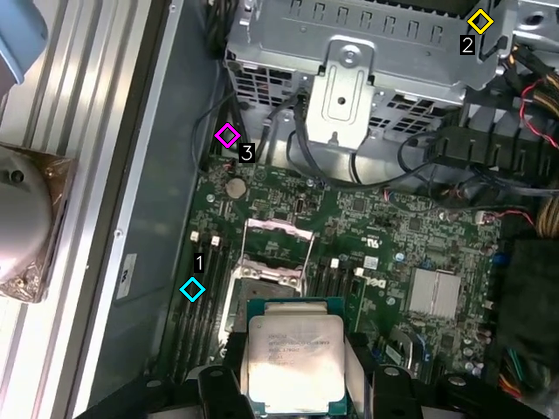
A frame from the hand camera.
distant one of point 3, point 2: point 3
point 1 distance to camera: 34 cm
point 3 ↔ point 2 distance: 24 cm
